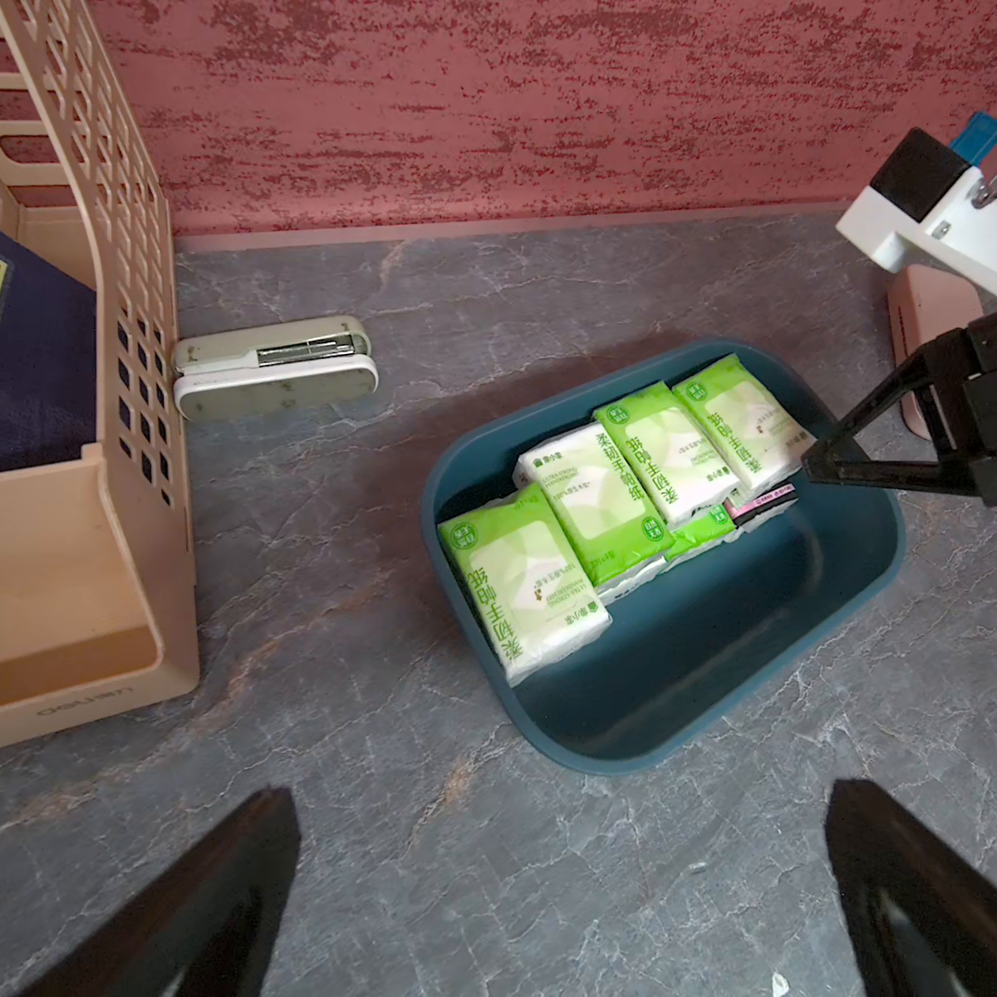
Suppose a caption reads 'the green-and-white packet at pixel (689, 479) appears on the right side of the green packet at pixel (539, 607)'. Is the caption in error?
A) no B) yes
=> A)
Which way would a fan aimed from the green packet at pixel (539, 607) at the green-and-white packet at pixel (689, 479) push the air, right or left as seen by the camera?
A) right B) left
=> A)
